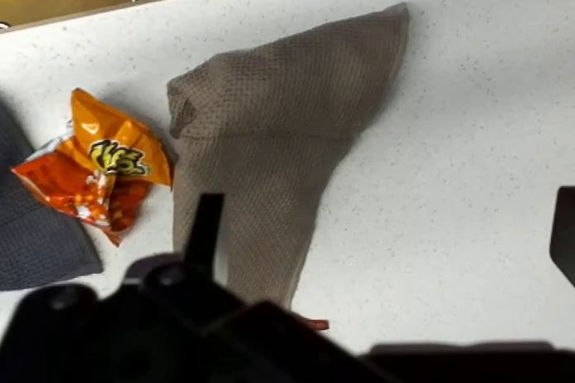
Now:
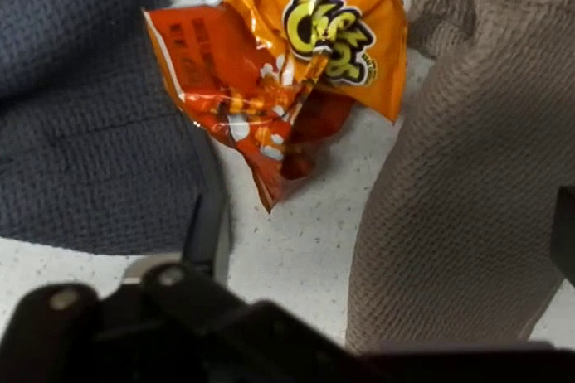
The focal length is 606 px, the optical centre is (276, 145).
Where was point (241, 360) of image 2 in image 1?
on the gripper
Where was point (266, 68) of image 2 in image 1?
[89, 178]
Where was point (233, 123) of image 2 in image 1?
[79, 209]
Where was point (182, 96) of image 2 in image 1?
[47, 199]
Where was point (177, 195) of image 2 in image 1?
[60, 248]
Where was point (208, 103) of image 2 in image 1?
[62, 201]
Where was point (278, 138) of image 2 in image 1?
[102, 215]
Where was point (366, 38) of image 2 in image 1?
[138, 154]
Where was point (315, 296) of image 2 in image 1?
hidden
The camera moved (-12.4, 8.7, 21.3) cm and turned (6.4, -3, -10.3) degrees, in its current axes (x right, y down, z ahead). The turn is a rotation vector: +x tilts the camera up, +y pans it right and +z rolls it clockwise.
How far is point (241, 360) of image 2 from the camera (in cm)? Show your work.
In image 1: it moves with the camera, so can't triangulate
Estimated depth: about 8.8 cm
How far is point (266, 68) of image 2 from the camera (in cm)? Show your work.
In image 1: (89, 178)
Lens distortion: small
With the camera's turn undone = (89, 178) rotated by (-6.4, 3, 10.3) degrees = (113, 214)
Parallax in x = 113 - 266 = -153 px
Pixels from centre = 113 - 276 = -163 px
Depth = (focal length * move right - pixels from centre * move ahead) / parallax = (606 * (-12.4) - (-163) * 21.3) / (-153) = (-7514.4 - (-3471.9)) / (-153) = -4042.5 / (-153) = 26.4 cm
